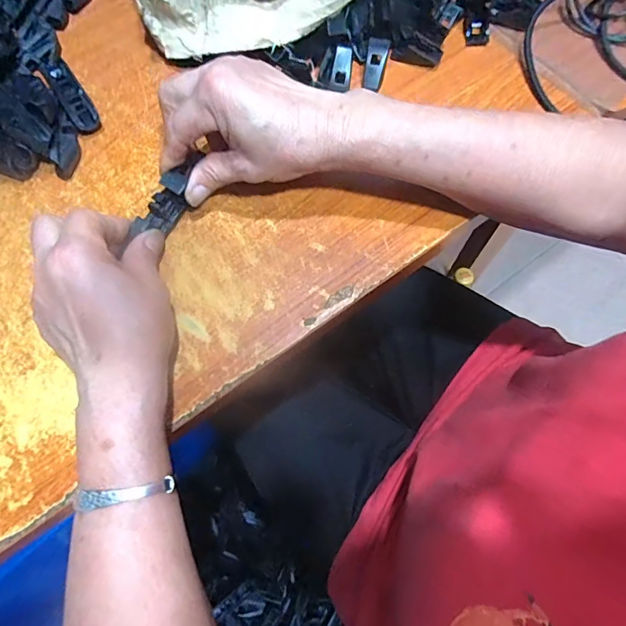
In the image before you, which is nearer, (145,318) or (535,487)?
(535,487)

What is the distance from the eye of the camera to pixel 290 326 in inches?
11.77

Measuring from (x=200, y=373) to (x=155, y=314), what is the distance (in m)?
0.06

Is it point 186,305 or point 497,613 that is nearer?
point 497,613

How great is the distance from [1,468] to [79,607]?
122mm

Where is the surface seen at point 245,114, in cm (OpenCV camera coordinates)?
(-4.0, -11.8, 25.8)

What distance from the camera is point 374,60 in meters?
0.36

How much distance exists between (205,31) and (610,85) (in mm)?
334

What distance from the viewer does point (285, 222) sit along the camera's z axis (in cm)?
32.7

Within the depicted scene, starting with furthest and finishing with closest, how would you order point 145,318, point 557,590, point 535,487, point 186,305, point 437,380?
1. point 437,380
2. point 186,305
3. point 145,318
4. point 535,487
5. point 557,590

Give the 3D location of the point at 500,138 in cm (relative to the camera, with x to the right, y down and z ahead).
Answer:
(11.3, -10.5, 26.1)

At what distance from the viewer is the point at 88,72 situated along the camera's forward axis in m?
0.39

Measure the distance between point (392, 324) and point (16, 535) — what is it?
14.52 inches

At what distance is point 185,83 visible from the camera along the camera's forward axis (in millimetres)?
280

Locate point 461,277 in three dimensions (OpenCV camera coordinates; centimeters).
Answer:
(23.1, -5.5, 67.5)

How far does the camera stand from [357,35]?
0.37 m

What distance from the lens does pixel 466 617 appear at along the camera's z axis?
19.8cm

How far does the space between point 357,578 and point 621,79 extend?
46.8 centimetres

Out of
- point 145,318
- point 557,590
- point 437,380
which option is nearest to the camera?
point 557,590

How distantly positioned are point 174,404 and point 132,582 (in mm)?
103

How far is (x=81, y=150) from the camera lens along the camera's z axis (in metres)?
0.36

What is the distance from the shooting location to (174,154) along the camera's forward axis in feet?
0.97

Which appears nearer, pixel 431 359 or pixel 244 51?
pixel 244 51
